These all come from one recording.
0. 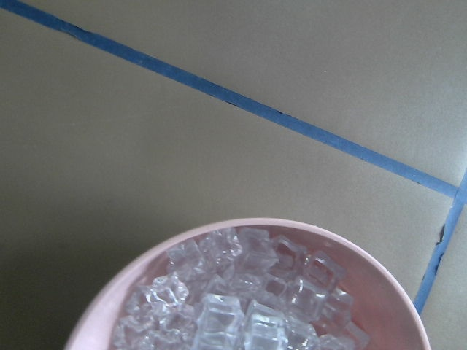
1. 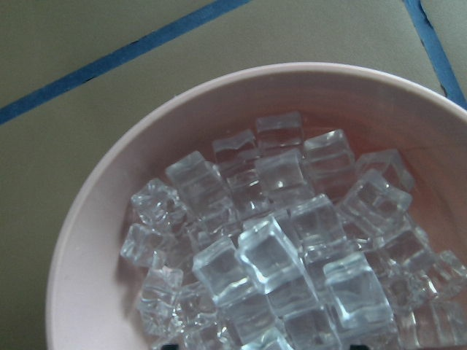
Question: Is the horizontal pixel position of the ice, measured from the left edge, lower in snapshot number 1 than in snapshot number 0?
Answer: Yes

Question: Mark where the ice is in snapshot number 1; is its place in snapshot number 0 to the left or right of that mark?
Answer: Right

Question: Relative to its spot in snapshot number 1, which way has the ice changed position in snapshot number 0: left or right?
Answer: Right

